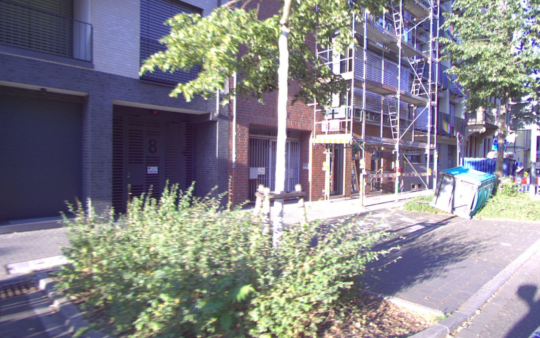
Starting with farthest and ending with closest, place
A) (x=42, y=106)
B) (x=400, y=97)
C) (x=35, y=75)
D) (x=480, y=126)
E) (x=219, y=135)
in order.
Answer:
(x=480, y=126), (x=400, y=97), (x=219, y=135), (x=42, y=106), (x=35, y=75)

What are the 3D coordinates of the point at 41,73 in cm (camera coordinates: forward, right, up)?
(692, -469, 190)

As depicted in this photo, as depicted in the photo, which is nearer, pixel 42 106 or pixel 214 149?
pixel 42 106

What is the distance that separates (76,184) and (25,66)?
105 inches

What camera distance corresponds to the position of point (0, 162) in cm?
702

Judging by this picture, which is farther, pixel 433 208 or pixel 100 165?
pixel 433 208

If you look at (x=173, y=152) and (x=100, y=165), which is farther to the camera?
(x=173, y=152)

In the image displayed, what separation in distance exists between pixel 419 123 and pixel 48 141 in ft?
54.8

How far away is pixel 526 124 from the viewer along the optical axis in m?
13.3

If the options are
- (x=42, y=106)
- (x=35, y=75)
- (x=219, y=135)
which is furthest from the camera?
(x=219, y=135)

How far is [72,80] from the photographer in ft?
24.0

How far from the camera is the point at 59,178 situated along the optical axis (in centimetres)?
775

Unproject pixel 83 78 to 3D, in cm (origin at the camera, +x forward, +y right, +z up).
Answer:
(746, -412, 193)

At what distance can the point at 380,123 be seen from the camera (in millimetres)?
14989

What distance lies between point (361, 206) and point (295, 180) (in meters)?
3.00

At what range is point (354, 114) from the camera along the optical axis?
1298 centimetres

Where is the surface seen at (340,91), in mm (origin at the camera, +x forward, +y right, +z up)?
(5530, 1165, 1227)

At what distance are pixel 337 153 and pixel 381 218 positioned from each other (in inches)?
226

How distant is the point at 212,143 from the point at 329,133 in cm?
533

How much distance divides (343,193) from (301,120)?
3.94 m

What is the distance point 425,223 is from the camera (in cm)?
858

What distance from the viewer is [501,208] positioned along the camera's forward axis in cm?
999

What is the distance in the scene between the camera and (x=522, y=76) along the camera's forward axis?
9.89 m
